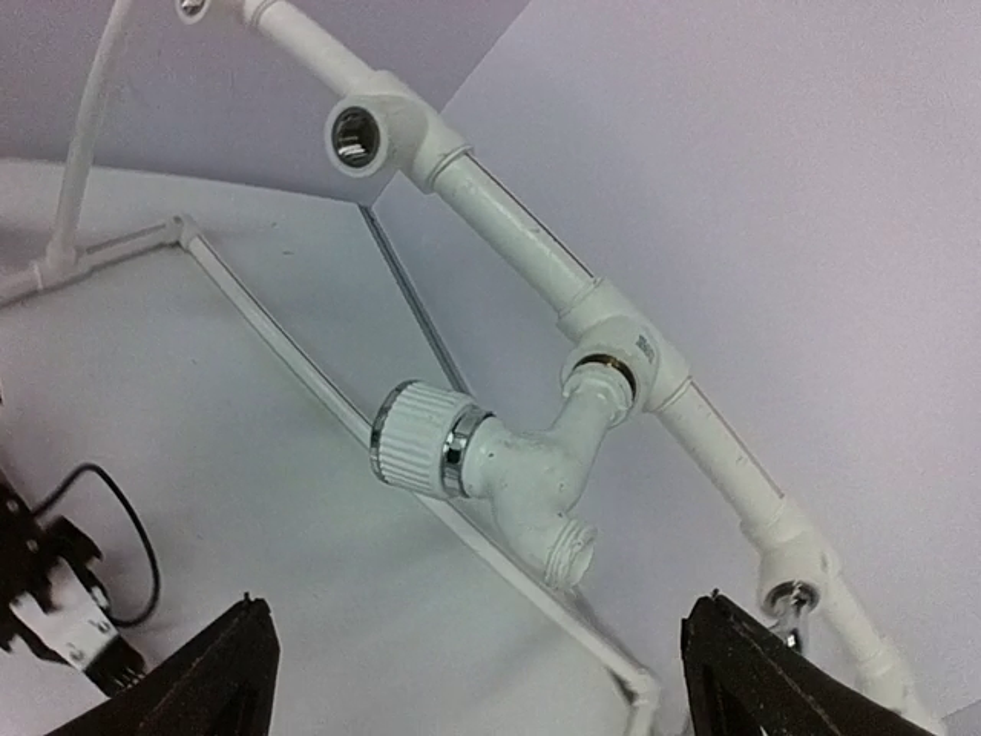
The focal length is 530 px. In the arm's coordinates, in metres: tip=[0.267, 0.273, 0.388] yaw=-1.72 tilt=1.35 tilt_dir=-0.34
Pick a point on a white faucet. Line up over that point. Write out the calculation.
White faucet: at (521, 476)
Spot straight below the gripper: (159, 717)
Error right in the picture ≈ 0.027 m
Error up in the picture ≈ 0.059 m
Picture right, in the arm's axes = (cos(yaw), sin(yaw)) = (cos(-1.72), sin(-1.72)) = (-0.149, -0.989)
Picture up, in the arm's axes = (-sin(yaw), cos(yaw)) = (0.989, -0.149)
Move = error right * picture right + error up * picture up = 0.027 * (-0.149, -0.989) + 0.059 * (0.989, -0.149) = (0.054, -0.035) m
New position = tip + move = (0.267, 0.273) + (0.054, -0.035) = (0.321, 0.238) m
Length of the move = sqrt(0.054^2 + (-0.035)^2) = 0.064 m
Lined up before the move (within 0.02 m)? 0.064 >= 0.02, so no
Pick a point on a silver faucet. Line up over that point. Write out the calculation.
Silver faucet: at (790, 603)
Spot straight below the gripper: (159, 717)
Error right in the picture ≈ 0.193 m
Error up in the picture ≈ 0.041 m
Picture right, in the arm's axes = (cos(yaw), sin(yaw)) = (cos(-1.72), sin(-1.72)) = (-0.149, -0.989)
Picture up, in the arm's axes = (-sin(yaw), cos(yaw)) = (0.989, -0.149)
Move = error right * picture right + error up * picture up = 0.193 * (-0.149, -0.989) + 0.041 * (0.989, -0.149) = (0.012, -0.197) m
New position = tip + move = (0.267, 0.273) + (0.012, -0.197) = (0.279, 0.076) m
Length of the move = sqrt(0.012^2 + (-0.197)^2) = 0.197 m
Lined up before the move (within 0.02 m)? 0.197 >= 0.02, so no
